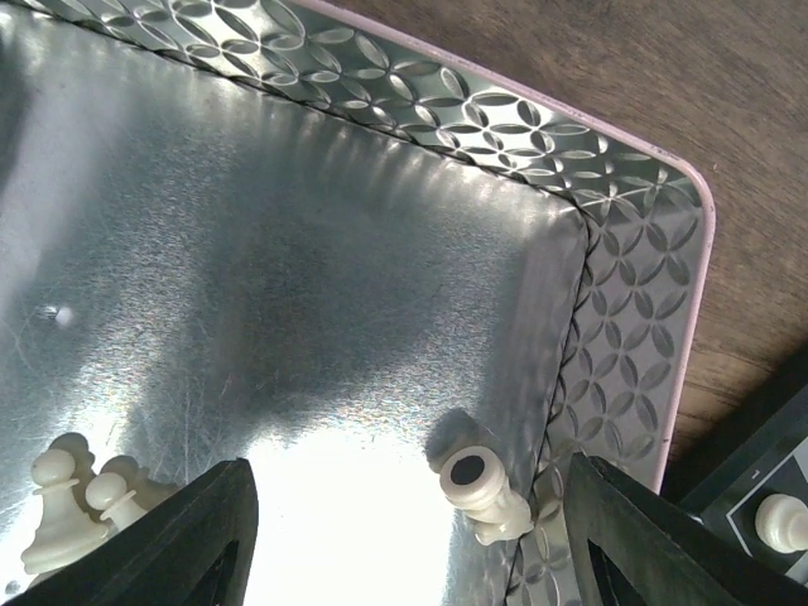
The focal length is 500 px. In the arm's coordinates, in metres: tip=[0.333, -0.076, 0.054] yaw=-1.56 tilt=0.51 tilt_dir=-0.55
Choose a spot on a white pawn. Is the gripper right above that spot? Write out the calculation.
White pawn: at (68, 535)
Going straight down, the gripper lands at: (367, 431)
Gap right in the image ~ -0.070 m
Gap up in the image ~ -0.015 m
Image right, in the arm's axes = (cos(yaw), sin(yaw)) = (cos(-1.56), sin(-1.56)) = (0.011, -1.000)
Image up, in the arm's axes = (-sin(yaw), cos(yaw)) = (1.000, 0.011)
Move = gap right * image right + gap up * image up = -0.070 * (0.011, -1.000) + (-0.015) * (1.000, 0.011) = (-0.016, 0.070) m
New position = tip + move = (0.333, -0.076) + (-0.016, 0.070) = (0.317, -0.006) m
Distance to move = sqrt((-0.016)**2 + 0.070**2) = 0.072 m
Lined up (within 0.02 m)? 0.072 >= 0.02, so no
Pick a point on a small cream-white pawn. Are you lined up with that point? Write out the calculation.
Small cream-white pawn: at (475, 482)
Going straight down, the gripper lands at: (367, 431)
Gap right in the image ~ 0.026 m
Gap up in the image ~ -0.012 m
Image right, in the arm's axes = (cos(yaw), sin(yaw)) = (cos(-1.56), sin(-1.56)) = (0.011, -1.000)
Image up, in the arm's axes = (-sin(yaw), cos(yaw)) = (1.000, 0.011)
Move = gap right * image right + gap up * image up = 0.026 * (0.011, -1.000) + (-0.012) * (1.000, 0.011) = (-0.012, -0.026) m
New position = tip + move = (0.333, -0.076) + (-0.012, -0.026) = (0.321, -0.102) m
Distance to move = sqrt((-0.012)**2 + (-0.026)**2) = 0.029 m
Lined up (within 0.02 m)? 0.029 >= 0.02, so no
